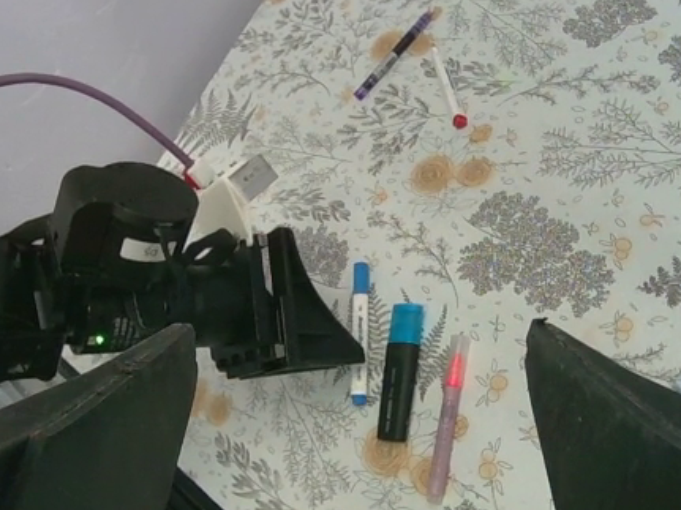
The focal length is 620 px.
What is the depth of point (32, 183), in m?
0.703
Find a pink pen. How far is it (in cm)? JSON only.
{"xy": [459, 346], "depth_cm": 45.9}
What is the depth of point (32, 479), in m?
0.078
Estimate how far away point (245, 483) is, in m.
0.511
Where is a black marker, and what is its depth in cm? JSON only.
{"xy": [406, 315], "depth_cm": 48.5}
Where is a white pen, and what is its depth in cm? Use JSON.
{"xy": [361, 272], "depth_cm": 53.2}
